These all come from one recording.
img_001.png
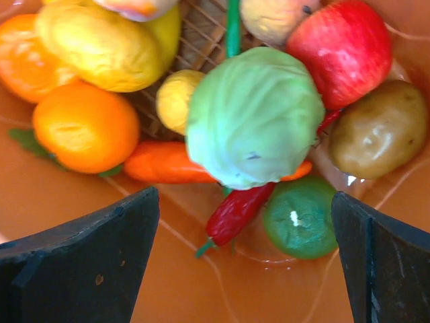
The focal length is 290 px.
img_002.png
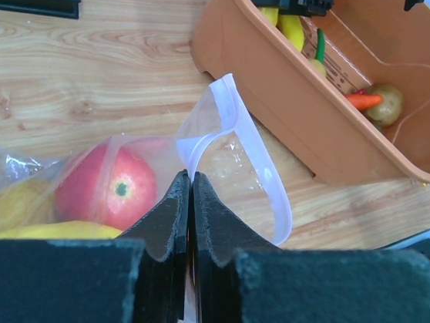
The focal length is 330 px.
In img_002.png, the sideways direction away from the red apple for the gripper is right.
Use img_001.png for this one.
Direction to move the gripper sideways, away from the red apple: left.
